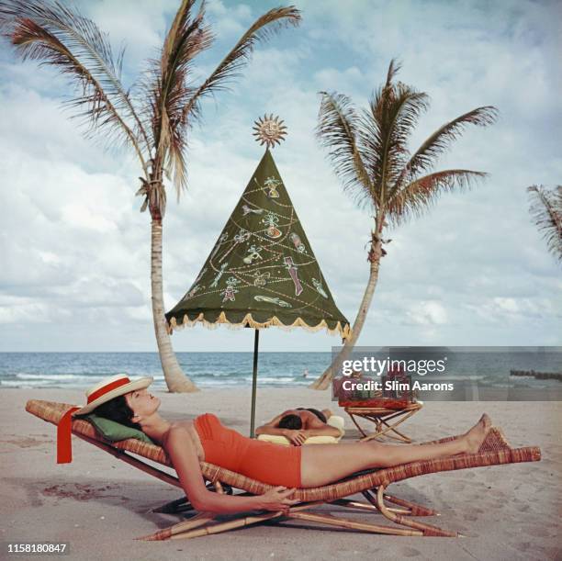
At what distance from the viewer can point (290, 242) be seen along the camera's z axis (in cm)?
579

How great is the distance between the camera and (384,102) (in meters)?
13.1

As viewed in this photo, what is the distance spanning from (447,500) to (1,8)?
10.2 m

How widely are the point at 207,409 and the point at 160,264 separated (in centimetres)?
308

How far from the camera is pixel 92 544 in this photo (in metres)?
3.23

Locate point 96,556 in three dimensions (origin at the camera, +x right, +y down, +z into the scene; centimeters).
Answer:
(-85, 128, 304)

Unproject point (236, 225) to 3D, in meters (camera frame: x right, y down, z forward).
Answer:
(-0.40, -0.50, 5.94)

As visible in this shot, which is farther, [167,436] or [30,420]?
[30,420]

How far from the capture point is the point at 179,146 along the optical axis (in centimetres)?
1217

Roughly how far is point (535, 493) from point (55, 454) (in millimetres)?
4086

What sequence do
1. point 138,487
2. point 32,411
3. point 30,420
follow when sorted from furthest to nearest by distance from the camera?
point 30,420 > point 138,487 > point 32,411

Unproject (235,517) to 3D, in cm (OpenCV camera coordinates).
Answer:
(-26, 135, 374)

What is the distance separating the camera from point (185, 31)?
11398 millimetres

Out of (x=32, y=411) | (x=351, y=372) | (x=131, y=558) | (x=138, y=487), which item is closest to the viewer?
(x=131, y=558)

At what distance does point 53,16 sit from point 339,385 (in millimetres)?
8417

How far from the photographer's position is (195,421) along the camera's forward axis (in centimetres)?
336

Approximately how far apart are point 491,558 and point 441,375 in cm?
2875

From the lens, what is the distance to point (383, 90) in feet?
43.3

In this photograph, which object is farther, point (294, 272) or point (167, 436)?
point (294, 272)

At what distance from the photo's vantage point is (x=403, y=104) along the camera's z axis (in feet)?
42.5

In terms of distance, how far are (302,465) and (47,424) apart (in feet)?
19.2

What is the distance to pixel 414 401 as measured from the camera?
251 inches

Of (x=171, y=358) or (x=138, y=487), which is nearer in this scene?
(x=138, y=487)
